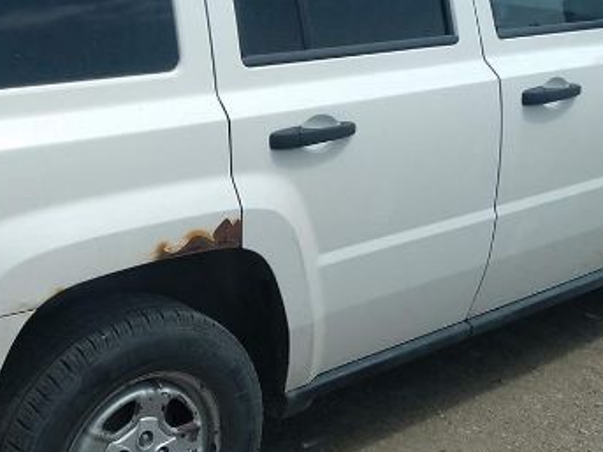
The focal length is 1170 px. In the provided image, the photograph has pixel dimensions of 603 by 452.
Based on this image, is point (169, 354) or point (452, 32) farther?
point (452, 32)

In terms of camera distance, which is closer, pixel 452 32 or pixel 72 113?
pixel 72 113

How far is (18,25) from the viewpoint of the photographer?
262 centimetres

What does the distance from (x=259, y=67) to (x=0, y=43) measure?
2.45 ft

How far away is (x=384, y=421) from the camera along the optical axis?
415cm

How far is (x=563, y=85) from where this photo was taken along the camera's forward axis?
3.87 metres

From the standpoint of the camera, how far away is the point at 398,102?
3.38 m

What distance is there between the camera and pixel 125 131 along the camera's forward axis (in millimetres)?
2746

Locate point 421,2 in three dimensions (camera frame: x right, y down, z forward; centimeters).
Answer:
(36, -68, 357)

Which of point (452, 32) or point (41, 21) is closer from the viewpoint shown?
point (41, 21)

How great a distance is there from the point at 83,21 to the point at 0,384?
88cm

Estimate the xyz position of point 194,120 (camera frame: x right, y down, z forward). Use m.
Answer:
(-0.27, -0.26, 2.89)

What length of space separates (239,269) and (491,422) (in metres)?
1.38

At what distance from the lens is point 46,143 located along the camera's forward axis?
2599 millimetres

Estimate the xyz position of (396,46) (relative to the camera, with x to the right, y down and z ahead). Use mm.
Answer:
(274, -525, 3451)

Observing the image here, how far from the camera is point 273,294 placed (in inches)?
127

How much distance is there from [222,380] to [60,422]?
0.51 metres

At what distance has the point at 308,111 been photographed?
3143 millimetres

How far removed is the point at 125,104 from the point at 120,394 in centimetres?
72

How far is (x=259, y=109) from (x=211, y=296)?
574 millimetres

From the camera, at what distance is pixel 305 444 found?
157 inches
